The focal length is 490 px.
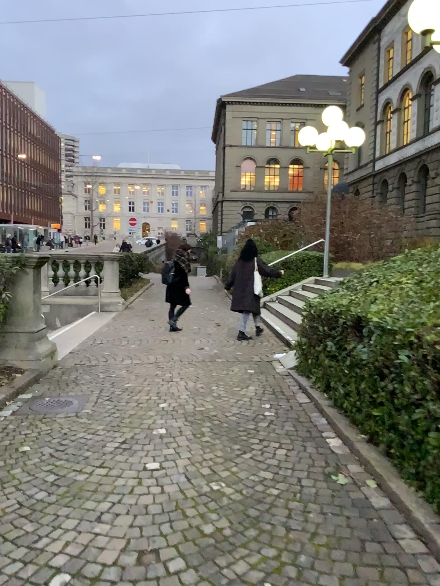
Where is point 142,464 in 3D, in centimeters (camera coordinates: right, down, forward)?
(-52, 120, 328)

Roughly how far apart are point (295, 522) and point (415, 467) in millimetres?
802

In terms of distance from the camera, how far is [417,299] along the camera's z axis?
11.7ft

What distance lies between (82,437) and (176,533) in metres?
1.52

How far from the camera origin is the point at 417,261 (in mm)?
4828

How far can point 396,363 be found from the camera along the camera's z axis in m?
3.19

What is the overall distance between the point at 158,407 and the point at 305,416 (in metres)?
1.32

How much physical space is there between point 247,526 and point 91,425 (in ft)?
6.15

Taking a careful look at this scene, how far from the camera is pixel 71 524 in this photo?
102 inches

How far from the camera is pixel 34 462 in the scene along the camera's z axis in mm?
3357

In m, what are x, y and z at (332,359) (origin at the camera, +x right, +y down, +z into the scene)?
(1.06, 0.68, 4.55)

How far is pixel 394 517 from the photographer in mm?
2621

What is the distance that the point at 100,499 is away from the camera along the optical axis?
2842 millimetres

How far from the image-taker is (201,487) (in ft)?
9.78

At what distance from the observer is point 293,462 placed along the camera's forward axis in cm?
332

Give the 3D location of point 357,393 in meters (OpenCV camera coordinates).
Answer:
(1.08, 0.84, 3.79)

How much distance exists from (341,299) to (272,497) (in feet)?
7.72
